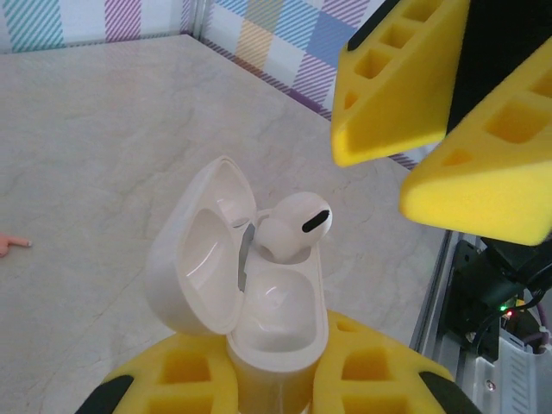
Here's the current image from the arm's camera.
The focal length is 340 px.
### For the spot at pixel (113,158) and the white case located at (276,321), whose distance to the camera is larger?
The spot at pixel (113,158)

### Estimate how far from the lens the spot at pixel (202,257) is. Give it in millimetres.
~74 mm

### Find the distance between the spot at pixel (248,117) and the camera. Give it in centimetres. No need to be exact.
~62 cm

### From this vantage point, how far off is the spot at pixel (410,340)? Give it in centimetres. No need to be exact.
~38 cm

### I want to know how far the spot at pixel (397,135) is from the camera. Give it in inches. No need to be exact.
~5 in

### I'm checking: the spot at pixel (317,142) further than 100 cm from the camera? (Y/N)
N

